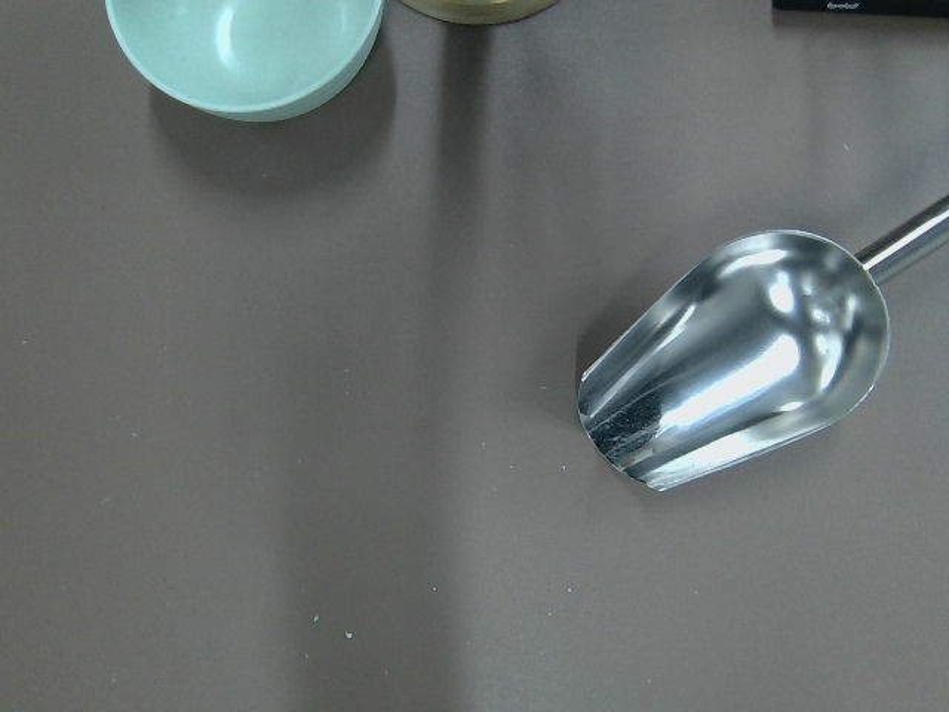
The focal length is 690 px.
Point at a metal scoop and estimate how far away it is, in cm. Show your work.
Location: (765, 344)
Edges: (737, 240), (813, 430)
Size in pixels = √((813 − 737)² + (430 − 240)²) = 205 px
Physical size ≈ 9.7 cm
Distance from the camera = focal length × physical size / size in pixels = 690 × 9.7 / 205 = 32.6 cm
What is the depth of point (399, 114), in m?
0.370
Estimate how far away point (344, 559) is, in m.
0.360
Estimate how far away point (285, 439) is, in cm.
36.4
